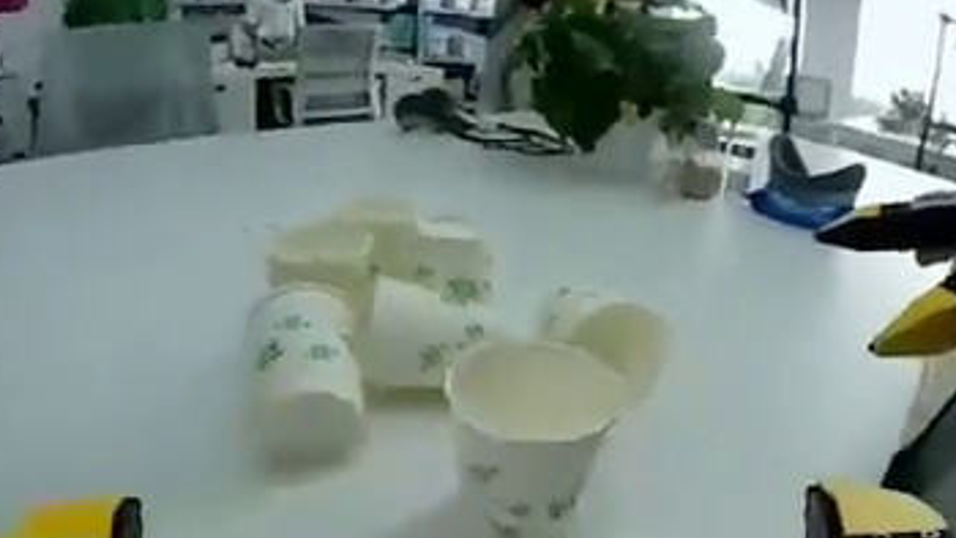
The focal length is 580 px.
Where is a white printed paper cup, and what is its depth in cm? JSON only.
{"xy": [318, 252], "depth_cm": 34.6}
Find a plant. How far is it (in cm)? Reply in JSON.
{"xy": [605, 61], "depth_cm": 81.0}
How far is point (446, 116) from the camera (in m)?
1.22
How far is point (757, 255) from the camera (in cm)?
63.6
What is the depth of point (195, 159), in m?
0.91
